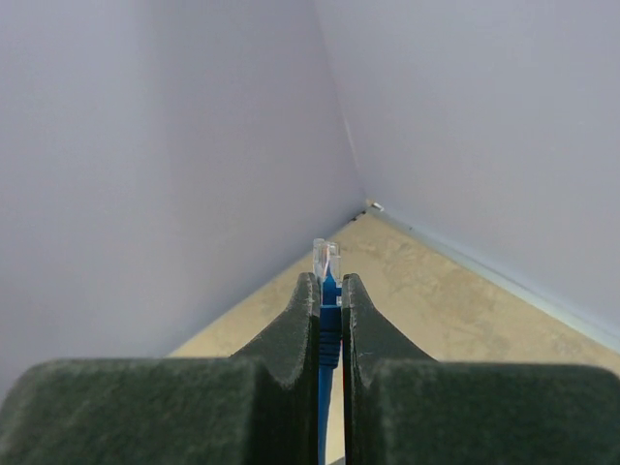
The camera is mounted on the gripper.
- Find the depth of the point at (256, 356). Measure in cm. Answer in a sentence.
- Along the camera's viewing axis, the point at (256, 356) is 7.9 centimetres out.
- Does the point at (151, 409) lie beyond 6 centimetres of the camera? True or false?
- False
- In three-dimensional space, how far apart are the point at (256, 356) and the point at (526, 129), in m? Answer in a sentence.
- The direct distance between the point at (256, 356) and the point at (526, 129) works out to 0.551 metres.
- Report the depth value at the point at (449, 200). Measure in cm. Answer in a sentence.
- Measured from the camera, the point at (449, 200) is 73.8 centimetres away.
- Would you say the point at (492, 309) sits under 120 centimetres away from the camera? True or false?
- True
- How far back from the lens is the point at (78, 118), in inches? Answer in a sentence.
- The range from the camera to the point at (78, 118) is 24.6 inches.
